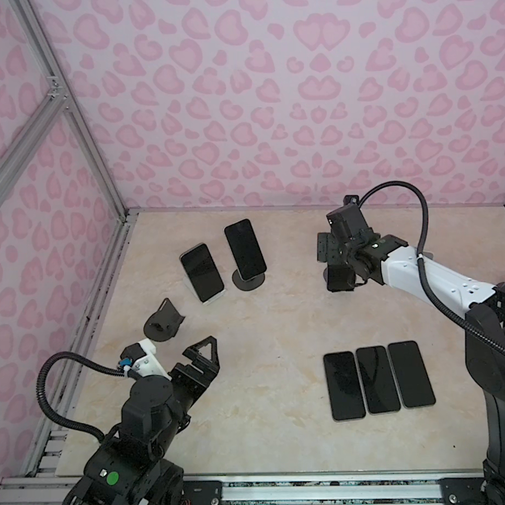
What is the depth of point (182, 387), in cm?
66.8
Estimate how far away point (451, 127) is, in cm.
106.9
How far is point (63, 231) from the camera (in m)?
0.986
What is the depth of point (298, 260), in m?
1.111
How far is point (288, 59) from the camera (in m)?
0.933
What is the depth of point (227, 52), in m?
0.916
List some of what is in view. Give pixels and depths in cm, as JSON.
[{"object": "dark round front phone stand", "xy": [163, 325], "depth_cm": 92.2}, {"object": "silver smartphone on round stand", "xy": [246, 251], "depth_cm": 98.7}, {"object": "dark round stand", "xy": [246, 284], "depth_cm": 105.0}]
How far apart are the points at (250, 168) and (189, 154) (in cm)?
16.9
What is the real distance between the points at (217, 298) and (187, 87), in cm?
51.4
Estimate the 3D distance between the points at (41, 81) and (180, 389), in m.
0.731
